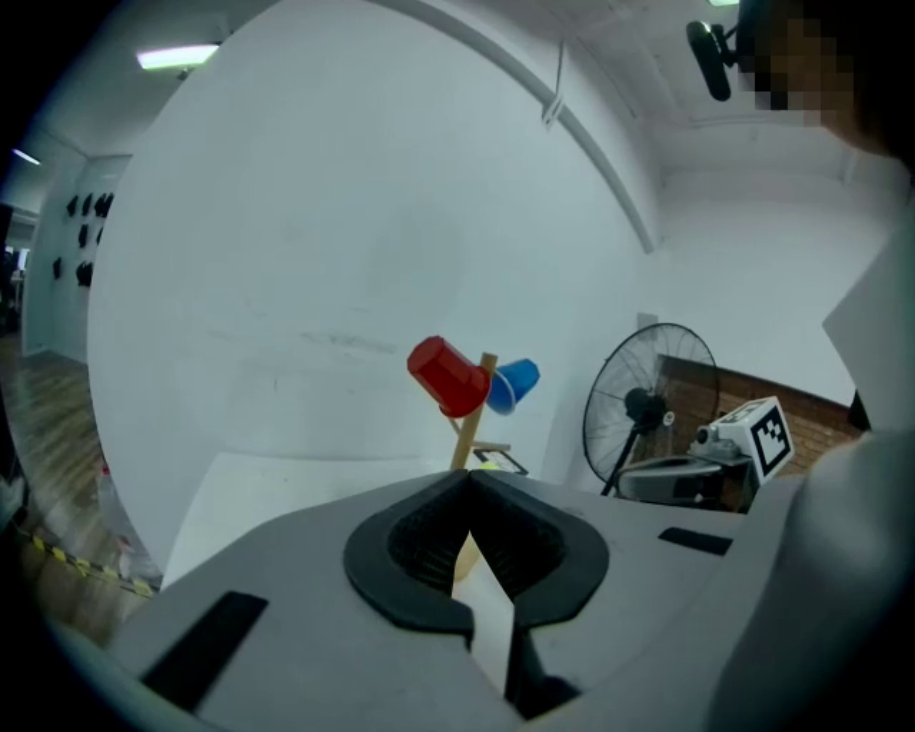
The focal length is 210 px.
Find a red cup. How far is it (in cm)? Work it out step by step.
Pixel: (455, 382)
Edges: (423, 342), (477, 407)
Size in pixels = √((477 − 423)² + (407 − 342)²) = 85 px
Real size ≈ 9.0 cm
Depth = focal length × real size ÷ size in pixels = 210 × 9.0 ÷ 85 = 22.2 cm
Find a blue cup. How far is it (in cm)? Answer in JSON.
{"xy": [512, 379], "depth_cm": 28.8}
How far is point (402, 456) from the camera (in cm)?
54.9
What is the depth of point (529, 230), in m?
0.601
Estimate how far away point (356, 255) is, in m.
0.389
